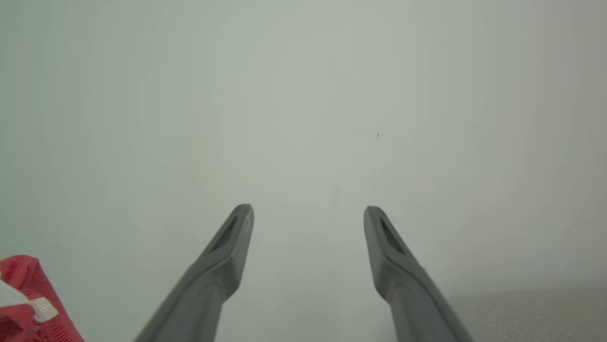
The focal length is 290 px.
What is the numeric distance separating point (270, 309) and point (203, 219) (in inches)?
9.99

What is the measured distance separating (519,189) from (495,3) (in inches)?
12.86

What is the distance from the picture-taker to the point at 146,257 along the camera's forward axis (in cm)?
63.8

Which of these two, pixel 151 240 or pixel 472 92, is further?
pixel 151 240

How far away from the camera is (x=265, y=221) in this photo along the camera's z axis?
1.917 ft

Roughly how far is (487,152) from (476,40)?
0.635ft

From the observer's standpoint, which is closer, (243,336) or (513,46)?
(513,46)

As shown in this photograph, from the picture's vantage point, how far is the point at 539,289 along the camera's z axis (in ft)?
1.735

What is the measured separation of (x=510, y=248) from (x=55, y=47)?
1004 mm

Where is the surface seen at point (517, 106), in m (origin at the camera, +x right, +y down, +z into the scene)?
(0.377, -0.114, 0.487)

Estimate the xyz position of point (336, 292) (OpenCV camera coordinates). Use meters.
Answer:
(0.071, 0.266, 0.591)

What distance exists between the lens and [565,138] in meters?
0.481

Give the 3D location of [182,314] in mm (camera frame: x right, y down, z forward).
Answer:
(-29, 34, 65)

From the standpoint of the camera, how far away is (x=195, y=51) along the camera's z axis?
21.67 inches

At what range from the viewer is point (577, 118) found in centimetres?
47.4

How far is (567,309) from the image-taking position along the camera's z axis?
0.333 metres

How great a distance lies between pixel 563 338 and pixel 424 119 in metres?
0.374

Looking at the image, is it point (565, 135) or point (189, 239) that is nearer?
point (565, 135)

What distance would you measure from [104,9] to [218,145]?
0.335m

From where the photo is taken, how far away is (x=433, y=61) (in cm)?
49.7

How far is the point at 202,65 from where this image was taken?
553 mm
